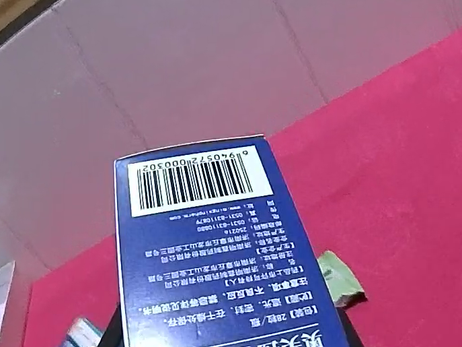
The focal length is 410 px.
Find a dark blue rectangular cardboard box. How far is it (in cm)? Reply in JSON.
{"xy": [235, 338], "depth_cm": 8.5}
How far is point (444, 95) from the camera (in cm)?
33.9
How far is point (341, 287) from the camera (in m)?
0.233
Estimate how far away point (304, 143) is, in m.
0.402
